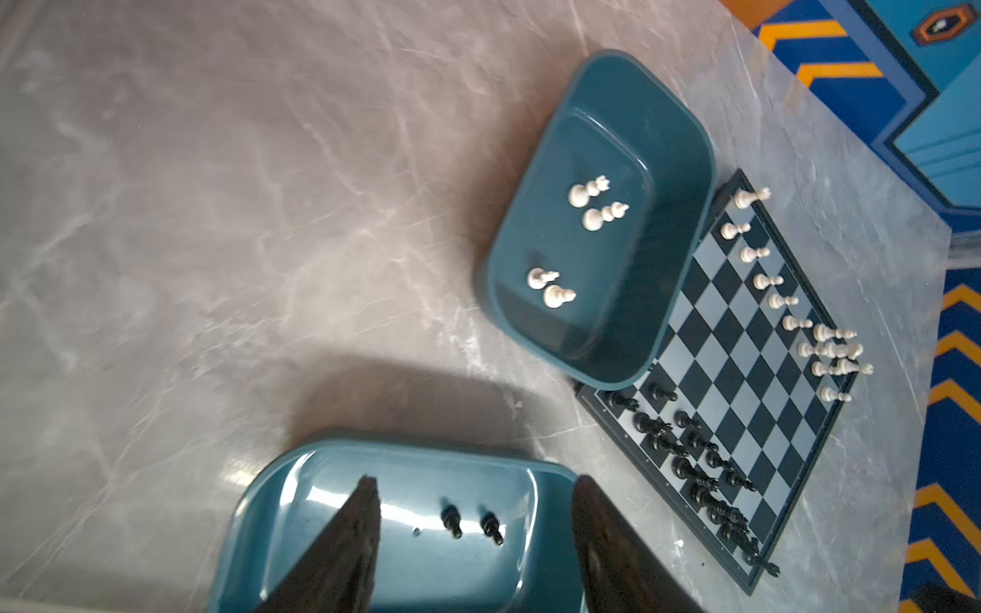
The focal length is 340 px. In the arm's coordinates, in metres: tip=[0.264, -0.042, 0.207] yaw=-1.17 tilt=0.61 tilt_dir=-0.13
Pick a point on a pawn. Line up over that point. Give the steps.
Pawn: at (557, 297)
Where the gripper would land: (392, 381)
Error right in the image: about 0.144 m
Error up in the image: about 0.066 m
Image right, in the arm's axes = (cos(yaw), sin(yaw)) = (cos(-1.17), sin(-1.17)) = (0.390, -0.921)
Image up, in the arm's axes = (-sin(yaw), cos(yaw)) = (0.921, 0.390)
Move = error right * image right + error up * image up = 0.144 * (0.390, -0.921) + 0.066 * (0.921, 0.390) = (0.117, -0.107) m
Target = tip + move = (0.264, -0.042) + (0.117, -0.107) = (0.381, -0.149) m
Length of the move = sqrt(0.117^2 + (-0.107)^2) = 0.159 m
Lined up to begin with (within 0.02 m)? 0.159 >= 0.02, so no
